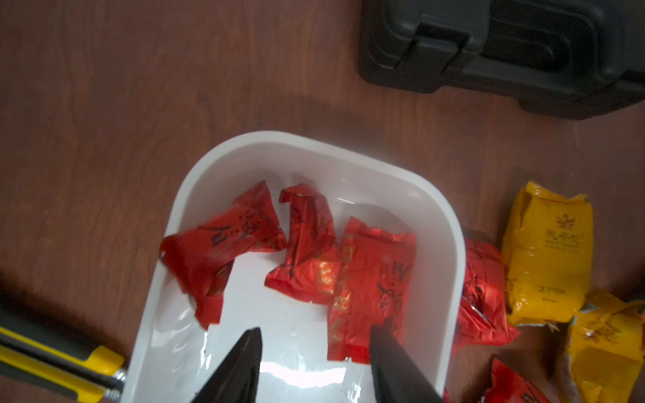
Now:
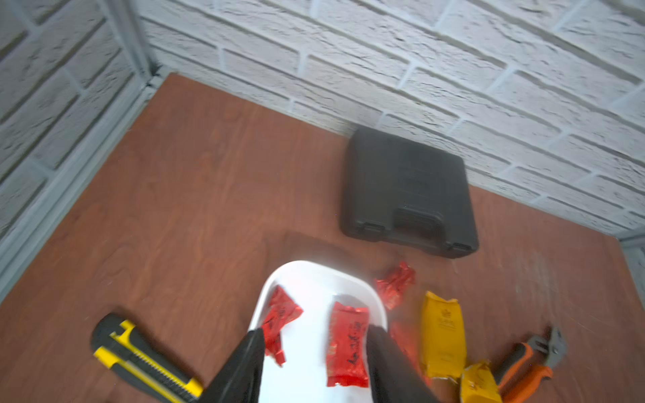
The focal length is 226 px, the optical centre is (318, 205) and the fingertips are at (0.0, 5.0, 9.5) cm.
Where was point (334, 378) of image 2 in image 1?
[344, 348]
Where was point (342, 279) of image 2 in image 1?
[366, 171]
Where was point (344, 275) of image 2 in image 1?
[372, 163]
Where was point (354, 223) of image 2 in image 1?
[395, 30]
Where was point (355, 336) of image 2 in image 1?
[393, 289]
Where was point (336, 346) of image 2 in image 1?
[349, 297]
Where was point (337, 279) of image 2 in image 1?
[356, 171]
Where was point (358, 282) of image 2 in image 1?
[406, 178]
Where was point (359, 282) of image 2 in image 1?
[409, 178]
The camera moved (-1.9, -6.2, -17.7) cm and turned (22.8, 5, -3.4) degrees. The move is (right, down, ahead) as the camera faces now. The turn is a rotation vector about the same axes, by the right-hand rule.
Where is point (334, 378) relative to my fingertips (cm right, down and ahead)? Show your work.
In image 1: (344, 348)
Lens distortion: small
With the camera's turn undone = (344, 348) rotated by (-22.8, -5, 3.4) degrees = (315, 529)
Parallax in y = 529 - 378 = 151 px
Pixels from centre = 529 - 205 = 324 px
Depth = (focal length * move down - pixels from centre * move ahead) / parallax = (226 * (-6.2) - 324 * (-17.7)) / 151 = (-1401.2 - (-5734.8)) / 151 = 4333.6 / 151 = 28.7 cm
Right of the camera: about 2.1 cm
Down from the camera: about 20.6 cm
From the fingertips = (right, down, depth) - fingertips = (2.1, 20.6, 28.7) - (0.0, 5.0, 9.5) = (2.1, 15.6, 19.2) cm
If I closed now, would that point be between the fingertips? no
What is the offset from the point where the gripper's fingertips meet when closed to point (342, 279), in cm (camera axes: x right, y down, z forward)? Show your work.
In image 1: (366, 171)
Lens distortion: small, but non-square pixels can throw off triangulation
Depth: about 31.4 cm
Right of the camera: about 3.3 cm
Down from the camera: about 9.7 cm
From the fingertips = (right, down, depth) - fingertips = (3.3, 9.7, 31.4) - (0.0, 5.0, 9.5) = (3.3, 4.7, 21.9) cm
If I closed now, would that point be between the fingertips? no
